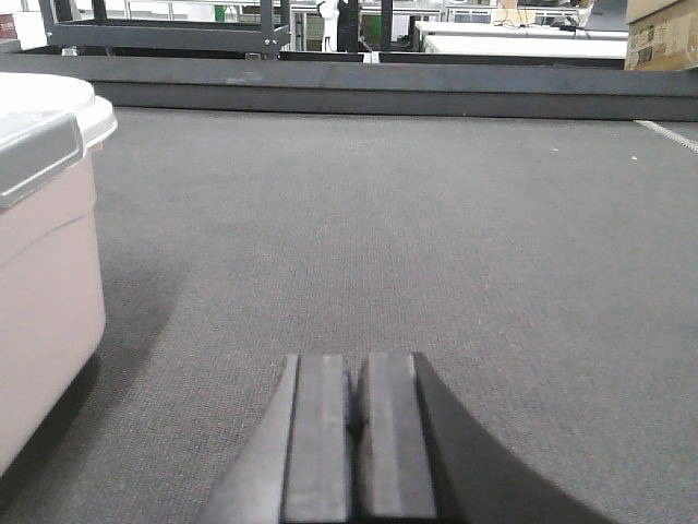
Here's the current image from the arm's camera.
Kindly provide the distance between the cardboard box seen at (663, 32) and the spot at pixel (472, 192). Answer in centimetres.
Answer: 64.9
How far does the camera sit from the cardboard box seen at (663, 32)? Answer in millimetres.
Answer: 974
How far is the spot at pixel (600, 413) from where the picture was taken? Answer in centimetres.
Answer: 29.5
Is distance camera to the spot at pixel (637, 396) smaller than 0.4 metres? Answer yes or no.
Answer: Yes
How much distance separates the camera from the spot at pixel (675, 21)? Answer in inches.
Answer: 37.0
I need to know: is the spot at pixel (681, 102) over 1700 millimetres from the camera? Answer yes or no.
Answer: No
